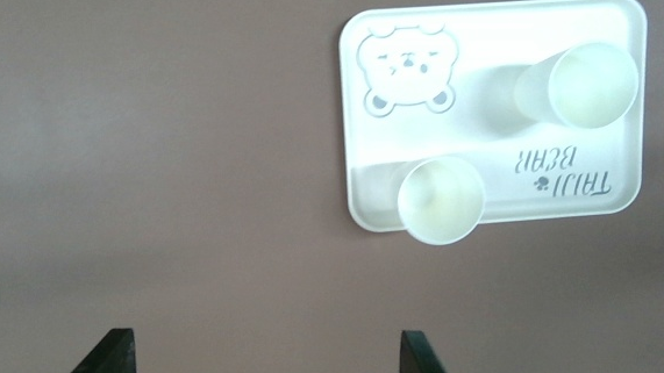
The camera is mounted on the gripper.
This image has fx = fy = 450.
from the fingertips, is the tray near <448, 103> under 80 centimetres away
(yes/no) yes
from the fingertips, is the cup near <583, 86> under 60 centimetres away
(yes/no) yes
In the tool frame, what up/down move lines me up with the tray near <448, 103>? 11.8 centimetres up
